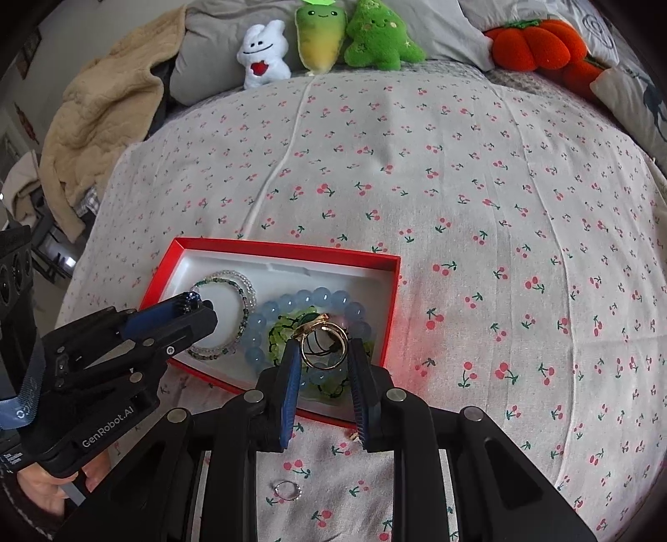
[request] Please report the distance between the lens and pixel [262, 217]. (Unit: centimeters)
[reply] 24
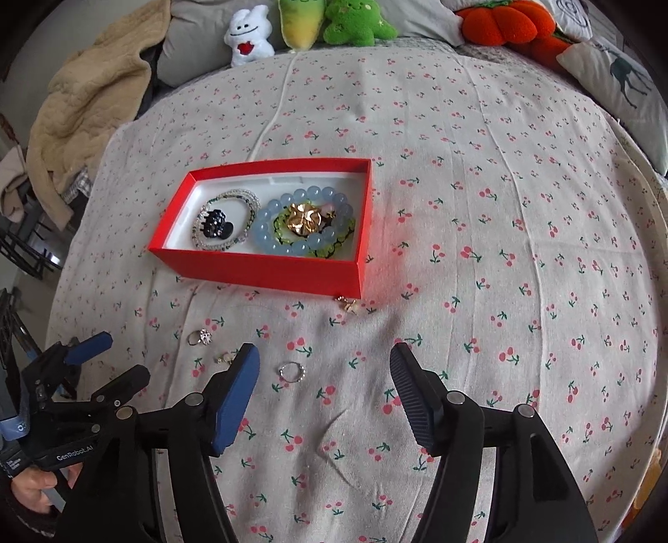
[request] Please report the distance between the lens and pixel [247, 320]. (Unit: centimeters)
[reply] 20
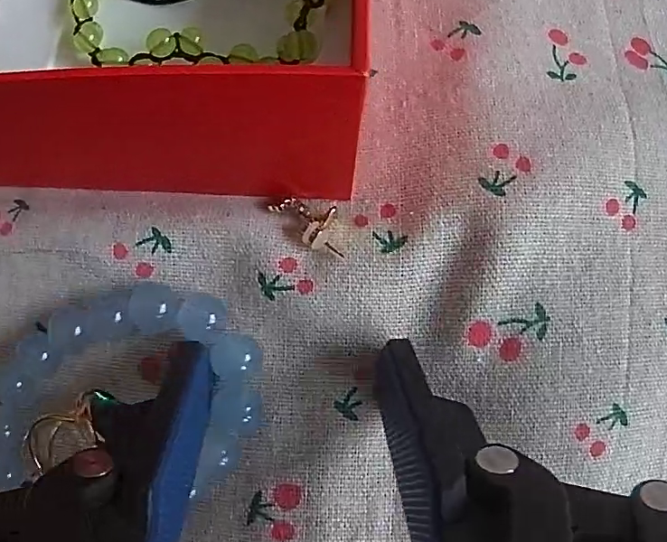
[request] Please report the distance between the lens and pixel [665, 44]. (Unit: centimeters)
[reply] 13
